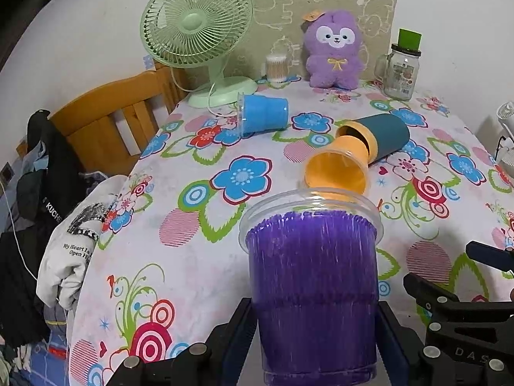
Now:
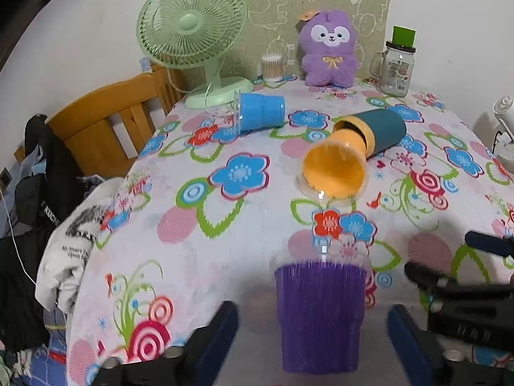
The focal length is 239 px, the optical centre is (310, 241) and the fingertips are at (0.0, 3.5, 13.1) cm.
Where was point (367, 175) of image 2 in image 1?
[369, 182]
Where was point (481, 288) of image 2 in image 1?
[481, 306]
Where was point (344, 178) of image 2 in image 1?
[345, 185]
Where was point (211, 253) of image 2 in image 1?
[212, 257]
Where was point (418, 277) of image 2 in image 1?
[417, 291]
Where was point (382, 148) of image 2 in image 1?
[384, 154]
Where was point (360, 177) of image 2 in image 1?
[361, 184]
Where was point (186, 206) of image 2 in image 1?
[188, 209]
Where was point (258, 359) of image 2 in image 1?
[258, 363]
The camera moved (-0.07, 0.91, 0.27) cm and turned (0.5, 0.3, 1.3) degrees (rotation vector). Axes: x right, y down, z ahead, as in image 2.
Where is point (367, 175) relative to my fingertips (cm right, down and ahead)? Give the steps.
Same point in image 1: (369, 182)
Lens distortion: small
Corrected for the turn = (369, 182) rotated by (-0.5, -0.3, -1.3) degrees = (366, 183)
Shift in y = 183 - 175 = 8 px, too small to triangulate
Estimated depth ≈ 23.3 cm
Right of the camera ≈ 5.8 cm
Down from the camera ≈ -6.7 cm
From the fingertips = (right, down, depth) - fingertips = (5.8, -6.7, 23.3) - (0.0, 3.5, 13.1) = (5.8, -10.2, 10.2) cm
Would closing now pinch that exact spot? no
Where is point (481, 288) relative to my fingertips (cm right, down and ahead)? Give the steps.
Same point in image 1: (481, 306)
Lens distortion: too large to triangulate
Estimated depth ≈ 12.1 cm
Right of the camera ≈ 10.9 cm
Down from the camera ≈ 3.0 cm
From the fingertips = (right, down, depth) - fingertips = (10.9, 3.0, 12.1) - (0.0, 3.5, 13.1) = (10.9, -0.5, -1.0) cm
Would closing now pinch that exact spot? no
